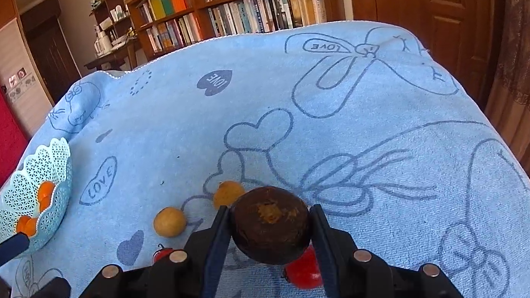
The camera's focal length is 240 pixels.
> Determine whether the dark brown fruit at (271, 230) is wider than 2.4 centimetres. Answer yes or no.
Yes.
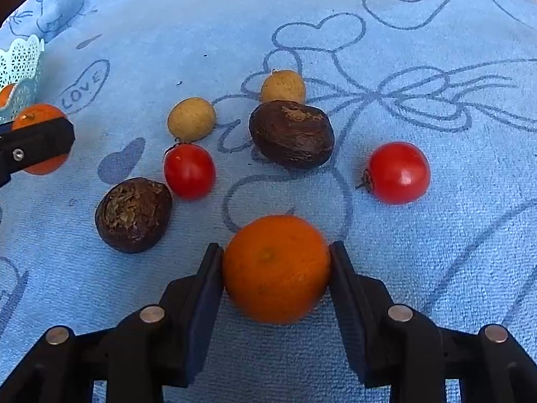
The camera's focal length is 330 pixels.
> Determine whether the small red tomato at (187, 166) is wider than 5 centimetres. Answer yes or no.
No.
